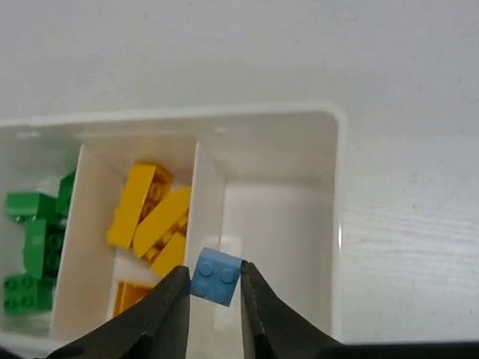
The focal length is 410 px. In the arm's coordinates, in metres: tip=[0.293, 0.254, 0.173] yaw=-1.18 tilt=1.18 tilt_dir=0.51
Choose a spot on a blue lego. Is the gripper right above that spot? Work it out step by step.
Blue lego: pixel (217, 274)
Where the gripper would land: (214, 273)
Error right in the picture: about 0.001 m
Error up in the picture: about 0.000 m
Picture right, in the arm's axes = (cos(yaw), sin(yaw)) = (cos(-1.18), sin(-1.18)) = (0.381, -0.925)
Picture up, in the arm's axes = (-sin(yaw), cos(yaw)) = (0.925, 0.381)
Move = error right * picture right + error up * picture up = 0.001 * (0.381, -0.925) + 0.000 * (0.925, 0.381) = (0.000, -0.001) m
Target = tip + move = (0.293, 0.254) + (0.000, -0.001) = (0.293, 0.253) m
Distance to move = sqrt(0.000^2 + (-0.001)^2) = 0.001 m
Lined up (within 0.02 m)? 0.001 < 0.02, so yes
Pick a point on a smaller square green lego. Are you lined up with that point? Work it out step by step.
Smaller square green lego: pixel (64, 186)
Where the gripper would land: (214, 273)
Error right in the picture: about -0.174 m
Error up in the picture: about 0.103 m
Picture right, in the arm's axes = (cos(yaw), sin(yaw)) = (cos(-1.18), sin(-1.18)) = (0.381, -0.925)
Picture up, in the arm's axes = (-sin(yaw), cos(yaw)) = (0.925, 0.381)
Move = error right * picture right + error up * picture up = -0.174 * (0.381, -0.925) + 0.103 * (0.925, 0.381) = (0.029, 0.200) m
Target = tip + move = (0.293, 0.254) + (0.029, 0.200) = (0.322, 0.454) m
Distance to move = sqrt(0.029^2 + 0.200^2) = 0.202 m
Lined up (within 0.02 m)? 0.202 >= 0.02, so no
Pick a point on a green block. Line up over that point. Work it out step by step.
Green block: pixel (27, 295)
Where the gripper would land: (214, 273)
Error right in the picture: about -0.196 m
Error up in the picture: about 0.014 m, ignoring height (the point only appears below the landing spot because of the viewpoint)
Picture right, in the arm's axes = (cos(yaw), sin(yaw)) = (cos(-1.18), sin(-1.18)) = (0.381, -0.925)
Picture up, in the arm's axes = (-sin(yaw), cos(yaw)) = (0.925, 0.381)
Move = error right * picture right + error up * picture up = -0.196 * (0.381, -0.925) + 0.014 * (0.925, 0.381) = (-0.062, 0.187) m
Target = tip + move = (0.293, 0.254) + (-0.062, 0.187) = (0.231, 0.441) m
Distance to move = sqrt((-0.062)^2 + 0.187^2) = 0.197 m
Lined up already (within 0.02 m)? 0.197 >= 0.02, so no
